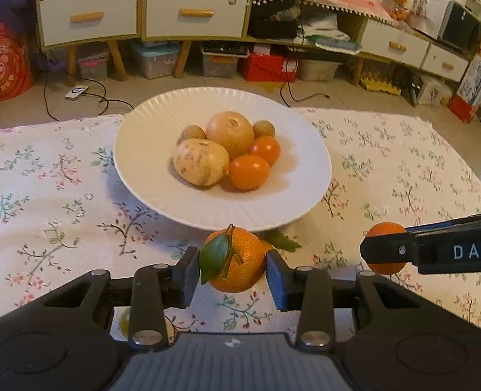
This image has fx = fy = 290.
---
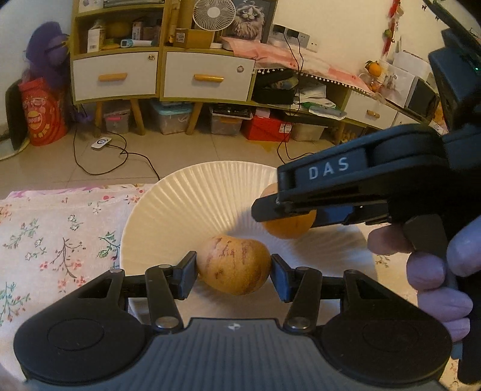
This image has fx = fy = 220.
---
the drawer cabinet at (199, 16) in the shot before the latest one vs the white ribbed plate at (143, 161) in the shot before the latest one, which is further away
the drawer cabinet
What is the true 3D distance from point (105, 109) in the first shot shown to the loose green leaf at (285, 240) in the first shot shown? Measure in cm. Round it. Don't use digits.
eighty-five centimetres
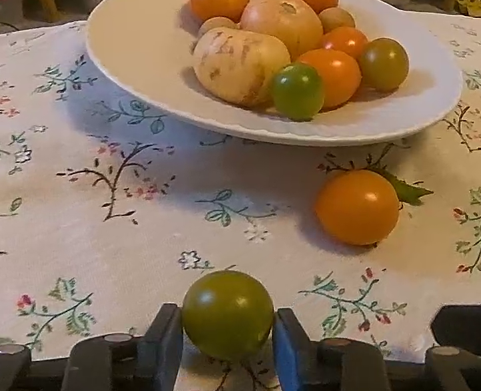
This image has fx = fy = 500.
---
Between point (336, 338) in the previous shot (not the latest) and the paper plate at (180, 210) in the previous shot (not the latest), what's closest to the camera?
point (336, 338) in the previous shot (not the latest)
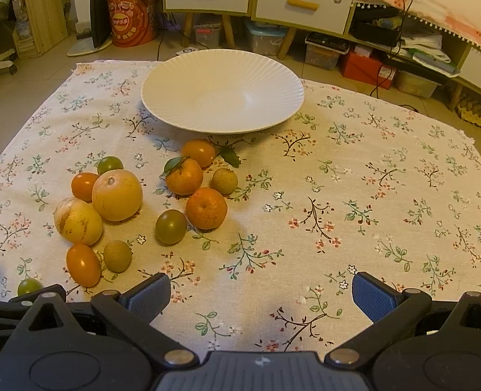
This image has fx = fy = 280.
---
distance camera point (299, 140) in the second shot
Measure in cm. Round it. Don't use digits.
one hundred fourteen centimetres
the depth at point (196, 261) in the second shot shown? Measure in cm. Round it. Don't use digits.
thirteen centimetres
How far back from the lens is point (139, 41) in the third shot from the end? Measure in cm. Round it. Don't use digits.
sixty-four centimetres
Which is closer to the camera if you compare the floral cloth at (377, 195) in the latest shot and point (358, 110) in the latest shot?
the floral cloth at (377, 195) in the latest shot
